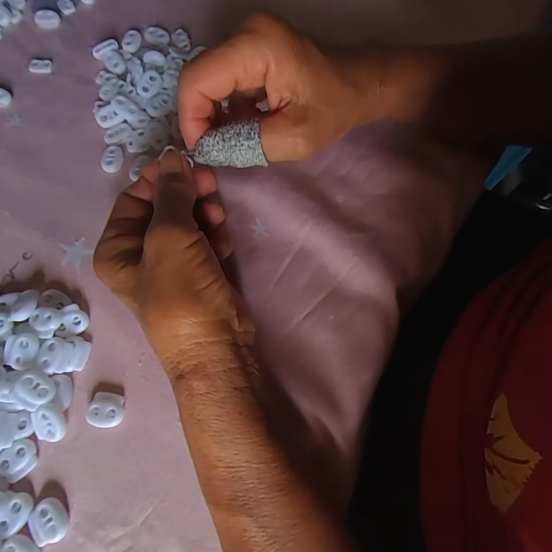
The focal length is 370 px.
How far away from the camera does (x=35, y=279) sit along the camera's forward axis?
25.4 cm

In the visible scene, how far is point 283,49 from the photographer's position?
187mm

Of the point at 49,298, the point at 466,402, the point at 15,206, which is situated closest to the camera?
the point at 466,402

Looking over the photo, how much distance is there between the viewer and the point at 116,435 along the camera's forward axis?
0.221m

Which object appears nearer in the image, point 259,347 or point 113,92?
point 259,347

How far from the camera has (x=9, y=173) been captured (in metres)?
0.280

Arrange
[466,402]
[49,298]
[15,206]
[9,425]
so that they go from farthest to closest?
[15,206]
[49,298]
[9,425]
[466,402]

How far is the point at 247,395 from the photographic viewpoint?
17.5 centimetres

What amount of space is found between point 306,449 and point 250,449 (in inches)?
2.28

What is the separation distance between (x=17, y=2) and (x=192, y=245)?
0.346m

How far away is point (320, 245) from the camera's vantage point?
9.91 inches

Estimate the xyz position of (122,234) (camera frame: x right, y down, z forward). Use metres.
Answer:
(-0.082, -0.022, 0.198)

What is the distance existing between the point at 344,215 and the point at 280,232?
0.155ft

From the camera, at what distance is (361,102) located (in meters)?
0.215

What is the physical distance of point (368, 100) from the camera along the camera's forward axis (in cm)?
21.7

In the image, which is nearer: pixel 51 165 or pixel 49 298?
pixel 49 298

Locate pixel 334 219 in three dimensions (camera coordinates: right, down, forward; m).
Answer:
(0.042, -0.040, 0.257)

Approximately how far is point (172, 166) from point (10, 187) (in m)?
0.159

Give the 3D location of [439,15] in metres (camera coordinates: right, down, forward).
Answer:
(0.153, -0.242, 0.336)

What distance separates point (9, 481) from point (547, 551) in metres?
0.259

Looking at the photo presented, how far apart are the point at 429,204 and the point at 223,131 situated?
0.152 m

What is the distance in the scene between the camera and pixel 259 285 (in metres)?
0.246
